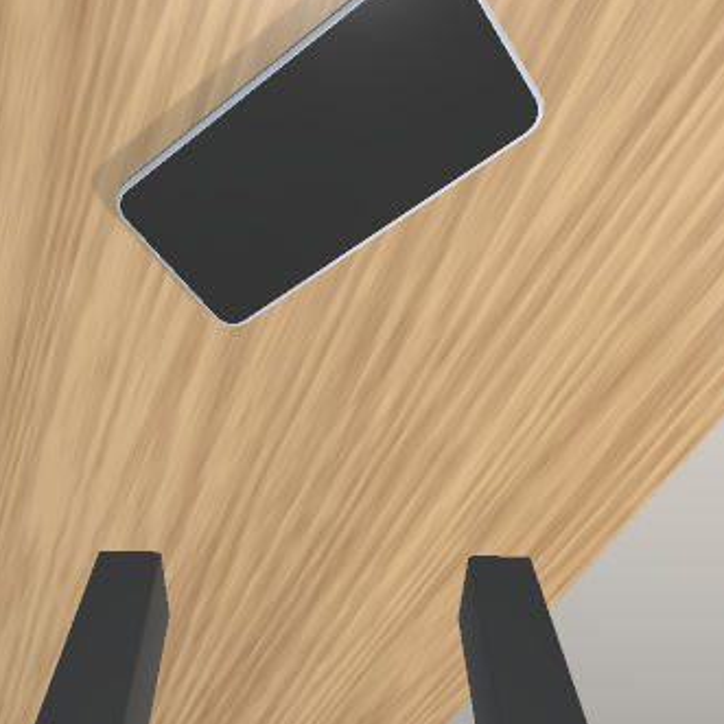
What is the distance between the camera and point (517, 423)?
0.375m

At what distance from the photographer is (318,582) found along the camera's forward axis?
0.431 m

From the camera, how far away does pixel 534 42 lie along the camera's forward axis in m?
0.291

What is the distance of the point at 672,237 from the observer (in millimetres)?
328

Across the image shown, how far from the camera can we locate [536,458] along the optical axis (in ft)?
1.267

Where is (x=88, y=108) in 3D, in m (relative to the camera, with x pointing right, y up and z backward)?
(-0.096, 0.088, -0.300)

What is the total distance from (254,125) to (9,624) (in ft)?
1.035

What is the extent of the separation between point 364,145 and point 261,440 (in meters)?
0.144

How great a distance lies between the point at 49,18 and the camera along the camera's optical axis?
0.933 ft

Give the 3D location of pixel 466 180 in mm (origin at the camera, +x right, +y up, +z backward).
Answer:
(38, 65, -316)

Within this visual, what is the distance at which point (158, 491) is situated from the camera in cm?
39.7

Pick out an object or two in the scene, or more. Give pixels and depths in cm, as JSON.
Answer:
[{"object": "phone", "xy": [335, 138], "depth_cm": 29.8}]

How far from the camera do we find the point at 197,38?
28.8cm
